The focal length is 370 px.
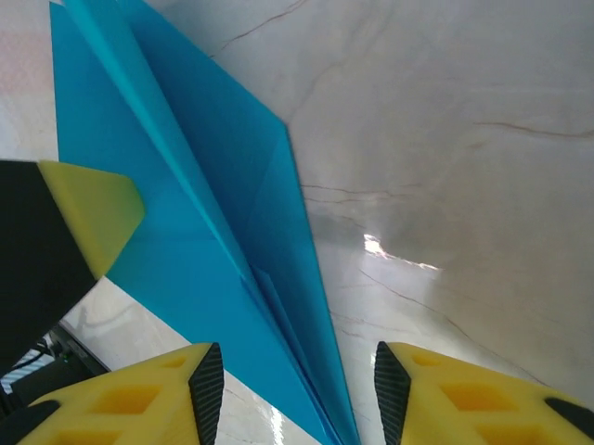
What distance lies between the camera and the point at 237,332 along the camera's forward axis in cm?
15.5

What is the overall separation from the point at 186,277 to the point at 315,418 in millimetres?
79

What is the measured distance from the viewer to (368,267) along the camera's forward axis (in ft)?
0.356

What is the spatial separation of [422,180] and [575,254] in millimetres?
34

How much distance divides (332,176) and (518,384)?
66mm

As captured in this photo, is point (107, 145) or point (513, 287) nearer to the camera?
point (513, 287)

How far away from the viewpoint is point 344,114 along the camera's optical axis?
97 millimetres

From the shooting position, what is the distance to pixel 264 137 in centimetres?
11.7

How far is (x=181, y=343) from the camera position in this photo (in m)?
0.218

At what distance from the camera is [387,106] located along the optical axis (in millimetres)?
89

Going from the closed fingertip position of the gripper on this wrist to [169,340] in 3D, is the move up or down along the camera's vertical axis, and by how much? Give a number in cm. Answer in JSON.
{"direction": "down", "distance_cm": 3.9}

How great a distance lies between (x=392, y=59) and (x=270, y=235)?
69 mm

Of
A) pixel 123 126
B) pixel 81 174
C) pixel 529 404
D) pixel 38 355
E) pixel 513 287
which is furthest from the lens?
pixel 38 355

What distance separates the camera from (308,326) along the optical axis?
0.435 feet

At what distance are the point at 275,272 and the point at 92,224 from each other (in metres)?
0.062

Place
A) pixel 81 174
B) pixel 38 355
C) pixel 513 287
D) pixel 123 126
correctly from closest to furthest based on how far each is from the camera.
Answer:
1. pixel 513 287
2. pixel 81 174
3. pixel 123 126
4. pixel 38 355

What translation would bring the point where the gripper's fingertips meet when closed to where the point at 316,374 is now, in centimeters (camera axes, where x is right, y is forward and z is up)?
(0.8, 4.5, -2.2)

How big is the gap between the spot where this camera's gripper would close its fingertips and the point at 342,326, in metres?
0.035

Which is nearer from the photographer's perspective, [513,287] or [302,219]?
[513,287]

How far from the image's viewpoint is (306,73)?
0.100 m

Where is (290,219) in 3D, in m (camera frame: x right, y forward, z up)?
(-0.001, 0.121, 0.002)

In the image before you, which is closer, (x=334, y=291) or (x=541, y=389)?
(x=541, y=389)

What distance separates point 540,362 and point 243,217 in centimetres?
9.8

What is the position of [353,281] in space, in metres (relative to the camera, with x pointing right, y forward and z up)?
(0.019, 0.115, -0.018)

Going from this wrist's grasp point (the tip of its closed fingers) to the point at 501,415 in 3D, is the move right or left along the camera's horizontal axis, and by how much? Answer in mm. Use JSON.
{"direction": "right", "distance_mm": 32}

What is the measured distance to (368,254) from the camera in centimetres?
10.7

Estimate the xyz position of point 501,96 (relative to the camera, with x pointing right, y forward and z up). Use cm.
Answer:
(4.2, 7.2, 2.5)
